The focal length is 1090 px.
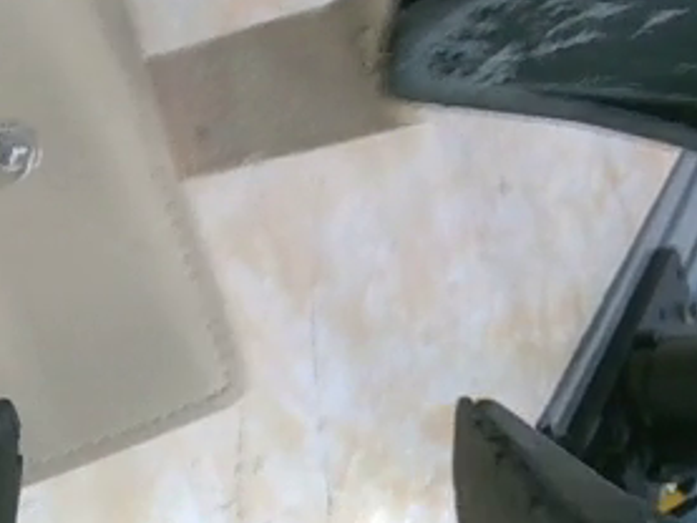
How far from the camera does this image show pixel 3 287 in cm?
16.8

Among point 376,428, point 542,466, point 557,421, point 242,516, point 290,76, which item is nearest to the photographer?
point 542,466

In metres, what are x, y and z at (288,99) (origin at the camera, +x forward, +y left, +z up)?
(0.159, 0.009, 0.024)

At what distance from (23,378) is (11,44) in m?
0.053

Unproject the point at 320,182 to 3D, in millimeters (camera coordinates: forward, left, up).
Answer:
(319, 9, 23)

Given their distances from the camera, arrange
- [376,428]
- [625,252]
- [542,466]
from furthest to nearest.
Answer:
[625,252], [376,428], [542,466]

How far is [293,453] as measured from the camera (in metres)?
0.292

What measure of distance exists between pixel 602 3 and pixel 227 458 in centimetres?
16.1

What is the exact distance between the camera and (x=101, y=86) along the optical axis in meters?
0.171

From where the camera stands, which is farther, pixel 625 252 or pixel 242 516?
pixel 625 252

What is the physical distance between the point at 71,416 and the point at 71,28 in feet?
0.204

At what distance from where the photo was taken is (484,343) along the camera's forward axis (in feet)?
1.309

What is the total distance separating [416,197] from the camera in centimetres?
36.9

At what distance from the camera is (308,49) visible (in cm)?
15.6

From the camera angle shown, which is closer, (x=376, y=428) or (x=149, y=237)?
(x=149, y=237)

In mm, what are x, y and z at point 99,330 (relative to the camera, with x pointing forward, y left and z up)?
(173, 41, -11)

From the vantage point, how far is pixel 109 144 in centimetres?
17.2

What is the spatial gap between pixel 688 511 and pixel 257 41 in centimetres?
43.5

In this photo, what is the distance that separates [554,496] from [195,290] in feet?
0.280

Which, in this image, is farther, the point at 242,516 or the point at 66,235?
the point at 242,516

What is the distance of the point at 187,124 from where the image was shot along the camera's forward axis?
6.68 inches

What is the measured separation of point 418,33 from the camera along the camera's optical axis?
5.61 inches
